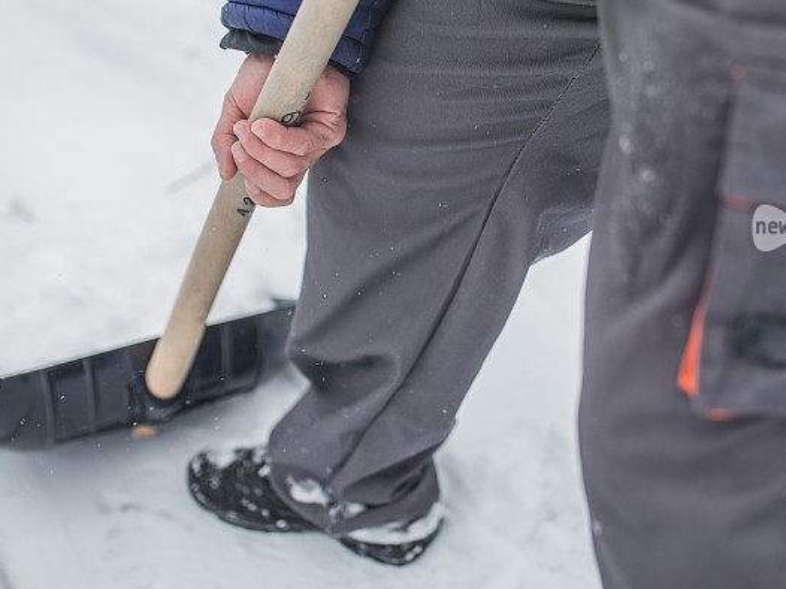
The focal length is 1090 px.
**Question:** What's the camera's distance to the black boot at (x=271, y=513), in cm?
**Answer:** 120.5 centimeters

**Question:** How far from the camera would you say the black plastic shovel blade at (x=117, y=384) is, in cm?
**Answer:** 120.6 centimeters

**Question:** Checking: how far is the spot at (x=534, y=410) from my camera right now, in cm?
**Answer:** 140.4 centimeters

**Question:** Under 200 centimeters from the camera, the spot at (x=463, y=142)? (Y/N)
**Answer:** Y

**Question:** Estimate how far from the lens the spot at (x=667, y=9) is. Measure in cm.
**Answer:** 67.0 centimeters

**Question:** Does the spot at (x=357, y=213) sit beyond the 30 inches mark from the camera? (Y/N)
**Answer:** Y

